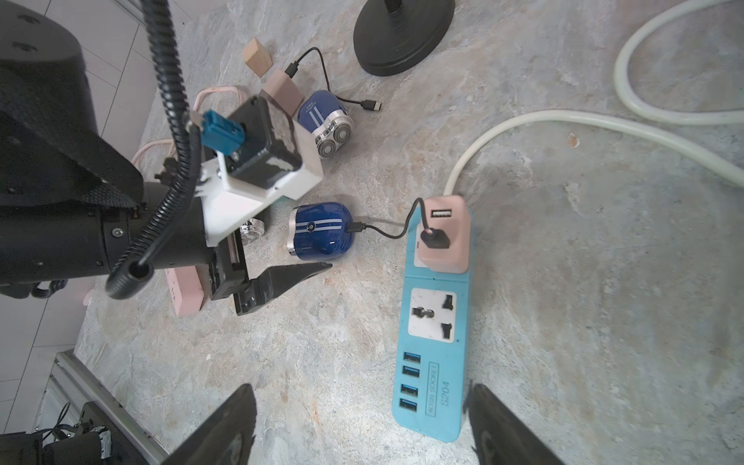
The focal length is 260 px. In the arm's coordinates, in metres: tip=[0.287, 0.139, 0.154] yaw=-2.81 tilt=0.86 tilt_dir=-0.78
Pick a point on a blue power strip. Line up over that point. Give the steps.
Blue power strip: at (433, 362)
Where the gripper would land: (433, 362)
Offset right in the picture: about -0.001 m
Offset up in the picture: about 0.000 m
Picture right, in the arm's axes = (cos(yaw), sin(yaw)) = (cos(-2.81), sin(-2.81)) = (-0.946, -0.326)
Picture up, in the arm's axes = (-sin(yaw), cos(yaw)) = (0.326, -0.946)
Move = offset right * picture right + offset up * picture up = -0.001 * (-0.946, -0.326) + 0.000 * (0.326, -0.946) = (0.001, 0.000) m
Goal = tip + move = (0.287, 0.139) + (0.001, 0.000) = (0.288, 0.139) m
Distance to move = sqrt(0.001^2 + 0.000^2) = 0.001 m
Lined up before moving (within 0.02 m)? 0.001 < 0.02, so yes
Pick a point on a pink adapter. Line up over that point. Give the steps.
Pink adapter: at (457, 254)
Where the gripper would land: (433, 362)
Offset right in the picture: about 0.030 m
Offset up in the picture: about 0.062 m
Picture right, in the arm's axes = (cos(yaw), sin(yaw)) = (cos(-2.81), sin(-2.81)) = (-0.946, -0.326)
Picture up, in the arm's axes = (-sin(yaw), cos(yaw)) = (0.326, -0.946)
Move = offset right * picture right + offset up * picture up = 0.030 * (-0.946, -0.326) + 0.062 * (0.326, -0.946) = (-0.008, -0.068) m
Goal = tip + move = (0.287, 0.139) + (-0.008, -0.068) = (0.279, 0.071) m
Distance to move = sqrt((-0.008)^2 + (-0.068)^2) = 0.068 m
Lined up before moving (within 0.02 m)? 0.068 >= 0.02, so no
